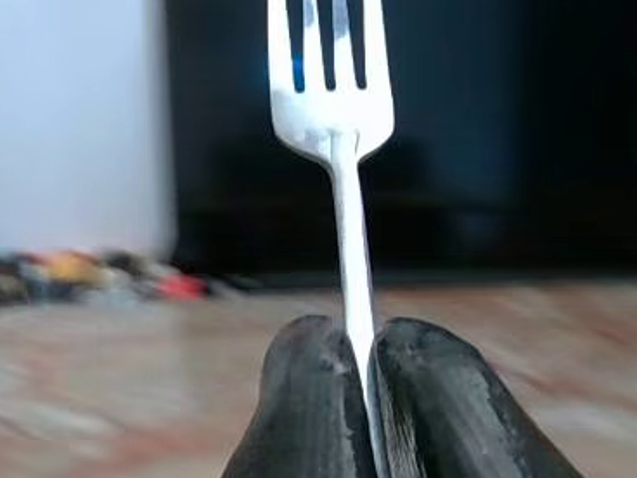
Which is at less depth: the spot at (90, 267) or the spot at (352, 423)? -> The spot at (352, 423)
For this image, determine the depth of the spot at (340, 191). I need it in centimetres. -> 11.6 centimetres
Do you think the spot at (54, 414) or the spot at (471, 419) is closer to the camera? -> The spot at (471, 419)
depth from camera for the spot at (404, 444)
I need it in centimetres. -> 7.3 centimetres
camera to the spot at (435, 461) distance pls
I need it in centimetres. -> 6.6 centimetres
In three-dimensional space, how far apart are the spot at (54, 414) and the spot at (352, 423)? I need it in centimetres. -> 43.7 centimetres
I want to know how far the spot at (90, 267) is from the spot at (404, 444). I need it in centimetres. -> 128.4 centimetres
